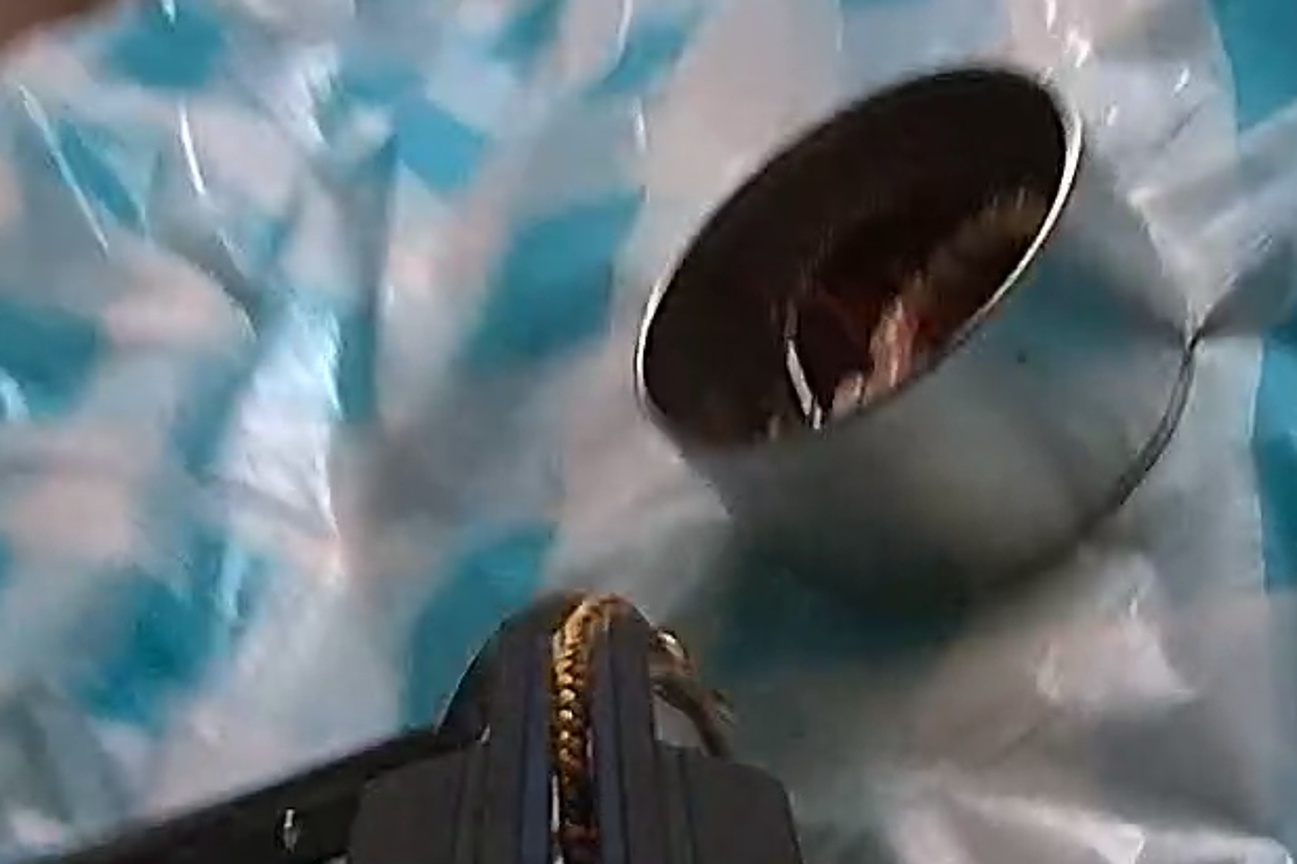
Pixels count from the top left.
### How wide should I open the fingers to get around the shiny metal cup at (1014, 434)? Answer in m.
Approximately 0.086 m.

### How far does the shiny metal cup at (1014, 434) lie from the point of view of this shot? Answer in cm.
Roughly 19.6 cm.

